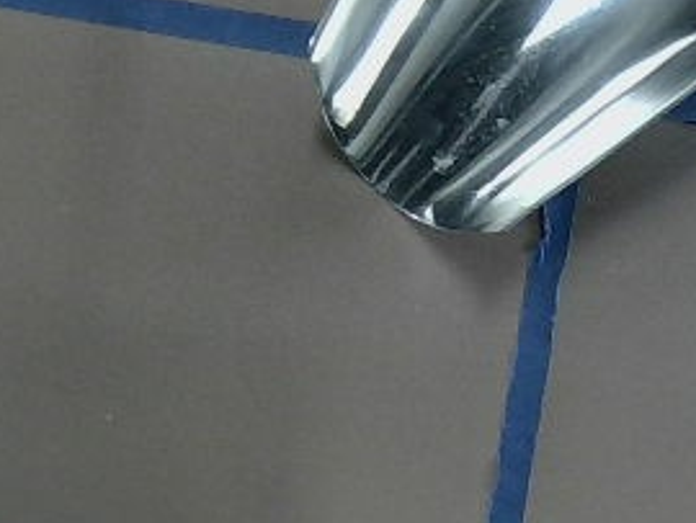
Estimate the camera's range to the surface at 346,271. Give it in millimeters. Around 332 millimeters.
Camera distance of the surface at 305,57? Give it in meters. Close to 0.337 meters.
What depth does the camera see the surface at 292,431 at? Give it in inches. 13.0 inches.
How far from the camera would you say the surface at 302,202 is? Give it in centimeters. Its depth is about 33.4 centimeters.
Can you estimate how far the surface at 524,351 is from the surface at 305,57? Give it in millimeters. Roughly 100 millimeters.
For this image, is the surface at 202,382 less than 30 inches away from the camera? Yes
